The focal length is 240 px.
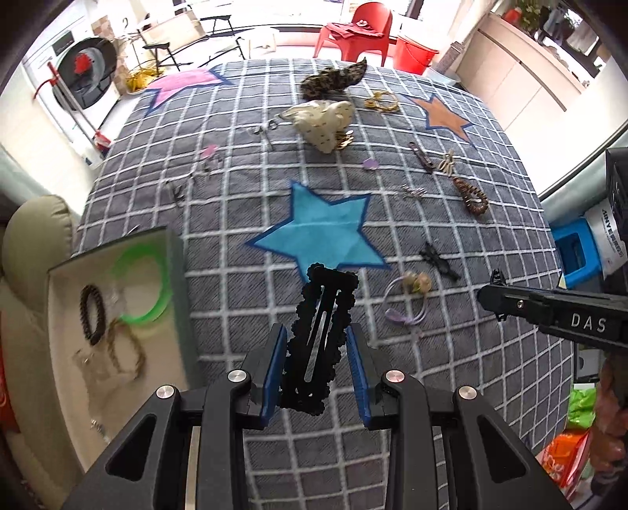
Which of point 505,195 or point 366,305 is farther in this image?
point 505,195

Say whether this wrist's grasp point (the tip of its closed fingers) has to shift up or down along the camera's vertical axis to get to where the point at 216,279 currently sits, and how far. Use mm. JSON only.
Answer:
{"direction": "up", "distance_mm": 24}

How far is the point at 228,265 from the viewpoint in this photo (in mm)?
216

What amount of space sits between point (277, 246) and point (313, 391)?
0.145 m

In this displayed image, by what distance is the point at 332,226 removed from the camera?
0.239 meters

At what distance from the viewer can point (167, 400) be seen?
58 mm

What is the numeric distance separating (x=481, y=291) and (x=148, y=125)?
47.1cm

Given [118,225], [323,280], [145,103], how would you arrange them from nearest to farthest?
[323,280] < [118,225] < [145,103]

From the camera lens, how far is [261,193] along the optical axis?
0.241 meters

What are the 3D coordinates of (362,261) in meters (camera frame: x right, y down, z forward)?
(0.045, -0.006, 0.232)

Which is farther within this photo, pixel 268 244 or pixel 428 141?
pixel 428 141

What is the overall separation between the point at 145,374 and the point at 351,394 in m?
0.197

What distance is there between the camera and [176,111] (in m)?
0.276

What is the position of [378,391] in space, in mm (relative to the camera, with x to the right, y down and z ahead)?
(21, 41, 71)

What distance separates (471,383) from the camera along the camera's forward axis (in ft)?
0.677

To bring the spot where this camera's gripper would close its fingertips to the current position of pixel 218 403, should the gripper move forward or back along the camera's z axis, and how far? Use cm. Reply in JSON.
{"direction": "back", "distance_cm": 7.0}

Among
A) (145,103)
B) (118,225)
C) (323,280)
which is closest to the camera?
(323,280)

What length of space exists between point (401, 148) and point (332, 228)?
16.5 centimetres

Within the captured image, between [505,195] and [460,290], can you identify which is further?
[505,195]

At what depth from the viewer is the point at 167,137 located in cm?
25.7

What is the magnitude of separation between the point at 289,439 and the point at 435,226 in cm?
27.0

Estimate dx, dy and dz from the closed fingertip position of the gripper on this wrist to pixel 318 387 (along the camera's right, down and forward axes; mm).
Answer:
(1, 28, -14)

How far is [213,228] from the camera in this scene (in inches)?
8.87

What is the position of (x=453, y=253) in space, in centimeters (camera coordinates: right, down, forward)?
(15.7, -1.7, 24.7)

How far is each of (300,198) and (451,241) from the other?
0.179 m

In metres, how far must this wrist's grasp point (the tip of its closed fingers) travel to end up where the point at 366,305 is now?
0.099

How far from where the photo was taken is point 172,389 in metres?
0.063
